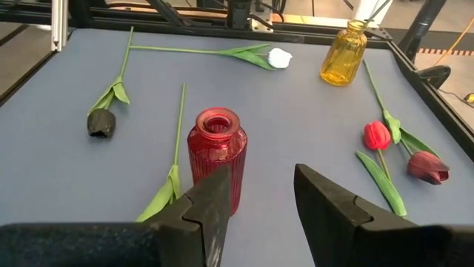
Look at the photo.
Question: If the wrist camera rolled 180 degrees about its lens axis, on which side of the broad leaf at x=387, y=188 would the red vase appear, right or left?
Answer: right

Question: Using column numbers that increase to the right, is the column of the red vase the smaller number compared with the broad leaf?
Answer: yes

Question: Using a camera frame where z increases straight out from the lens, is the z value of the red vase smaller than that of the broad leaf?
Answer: yes

